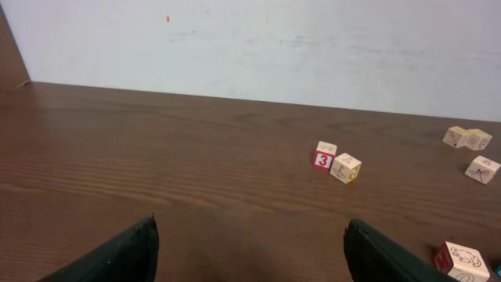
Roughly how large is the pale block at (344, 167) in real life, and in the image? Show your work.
True size ≈ 4.1 cm
Edges: (333, 161), (357, 174)
Apparent size = √((357 − 333)² + (174 − 161)²) = 27 px
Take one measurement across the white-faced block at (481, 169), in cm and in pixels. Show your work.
True size ≈ 3.5 cm
Edges: (477, 179), (487, 159)
Apparent size = √((487 − 477)² + (179 − 159)²) = 22 px
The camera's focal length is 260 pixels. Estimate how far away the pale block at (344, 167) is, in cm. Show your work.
Distance = focal length × true size ÷ apparent size = 260 × 4.1 ÷ 27 = 39.5 cm
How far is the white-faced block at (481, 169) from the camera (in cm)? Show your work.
Distance = focal length × true size ÷ apparent size = 260 × 3.5 ÷ 22 = 41.4 cm
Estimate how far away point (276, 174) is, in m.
0.388
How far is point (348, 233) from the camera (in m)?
0.093
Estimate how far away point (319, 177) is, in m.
0.387
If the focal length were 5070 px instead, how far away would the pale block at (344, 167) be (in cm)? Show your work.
Distance = focal length × true size ÷ apparent size = 5070 × 4.1 ÷ 27 = 769.9 cm
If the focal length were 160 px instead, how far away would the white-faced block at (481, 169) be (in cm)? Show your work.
Distance = focal length × true size ÷ apparent size = 160 × 3.5 ÷ 22 = 25.5 cm
